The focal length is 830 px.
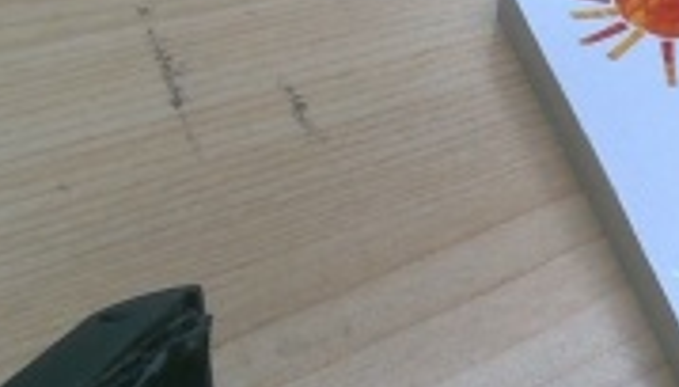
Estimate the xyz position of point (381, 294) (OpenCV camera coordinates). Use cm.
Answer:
(0.7, 1.7, 14.2)

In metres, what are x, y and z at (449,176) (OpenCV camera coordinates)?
(0.021, -0.003, 0.156)

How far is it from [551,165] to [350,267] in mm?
45

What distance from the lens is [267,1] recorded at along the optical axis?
186mm

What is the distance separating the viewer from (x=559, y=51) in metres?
0.161

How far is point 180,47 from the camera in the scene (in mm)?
178

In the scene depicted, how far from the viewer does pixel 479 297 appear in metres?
0.140

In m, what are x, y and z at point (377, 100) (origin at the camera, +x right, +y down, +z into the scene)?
(0.008, -0.018, 0.168)

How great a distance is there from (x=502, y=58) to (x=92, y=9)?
0.085 metres

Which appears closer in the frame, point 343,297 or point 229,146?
point 343,297

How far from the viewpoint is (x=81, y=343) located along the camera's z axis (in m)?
0.082

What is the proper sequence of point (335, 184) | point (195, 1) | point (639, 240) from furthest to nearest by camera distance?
point (195, 1), point (335, 184), point (639, 240)

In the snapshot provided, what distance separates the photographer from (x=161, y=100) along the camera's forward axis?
6.70 inches

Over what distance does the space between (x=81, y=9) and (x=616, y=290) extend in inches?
4.86

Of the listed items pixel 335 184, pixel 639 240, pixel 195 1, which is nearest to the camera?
pixel 639 240

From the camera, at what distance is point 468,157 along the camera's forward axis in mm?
159

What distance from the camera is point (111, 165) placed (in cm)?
16.1

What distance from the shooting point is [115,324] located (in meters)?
0.086

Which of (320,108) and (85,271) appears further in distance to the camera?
(320,108)

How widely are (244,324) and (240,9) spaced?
0.075 meters

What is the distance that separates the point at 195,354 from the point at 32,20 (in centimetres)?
12.0

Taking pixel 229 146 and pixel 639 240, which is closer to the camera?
pixel 639 240
